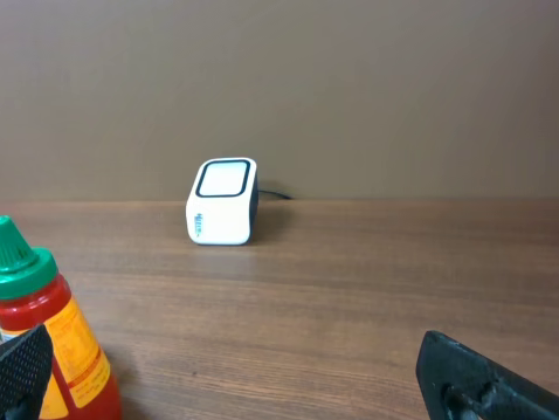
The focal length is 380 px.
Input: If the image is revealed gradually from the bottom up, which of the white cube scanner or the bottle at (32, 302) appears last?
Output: the white cube scanner
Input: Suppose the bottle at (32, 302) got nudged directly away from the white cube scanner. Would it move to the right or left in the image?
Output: left
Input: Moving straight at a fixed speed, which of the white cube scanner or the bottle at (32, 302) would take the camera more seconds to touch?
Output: the white cube scanner
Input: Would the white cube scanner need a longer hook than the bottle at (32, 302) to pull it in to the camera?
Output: yes
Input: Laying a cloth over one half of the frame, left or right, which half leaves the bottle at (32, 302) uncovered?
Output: right
